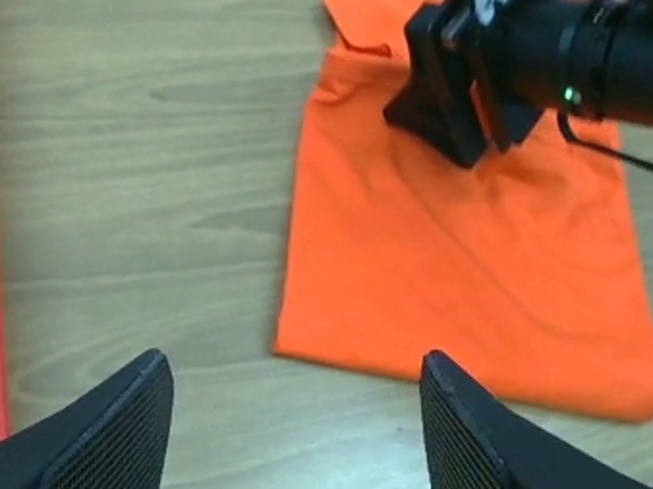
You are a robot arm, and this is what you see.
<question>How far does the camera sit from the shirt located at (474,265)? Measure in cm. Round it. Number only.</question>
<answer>46</answer>
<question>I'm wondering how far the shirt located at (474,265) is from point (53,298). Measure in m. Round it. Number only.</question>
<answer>0.24</answer>
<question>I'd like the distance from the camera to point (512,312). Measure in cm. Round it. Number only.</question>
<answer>45</answer>
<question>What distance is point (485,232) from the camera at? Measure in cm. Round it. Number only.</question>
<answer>48</answer>
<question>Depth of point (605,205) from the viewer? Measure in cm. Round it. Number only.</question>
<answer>51</answer>
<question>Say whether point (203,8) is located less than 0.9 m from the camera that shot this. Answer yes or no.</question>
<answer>yes</answer>
